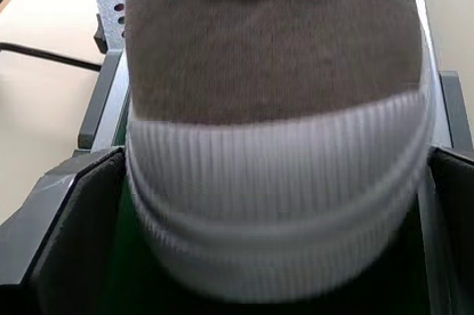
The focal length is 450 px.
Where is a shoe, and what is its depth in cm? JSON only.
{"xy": [281, 119], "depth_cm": 7.3}
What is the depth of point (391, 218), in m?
0.083
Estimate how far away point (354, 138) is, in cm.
7.4
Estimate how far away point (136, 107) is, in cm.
8.1
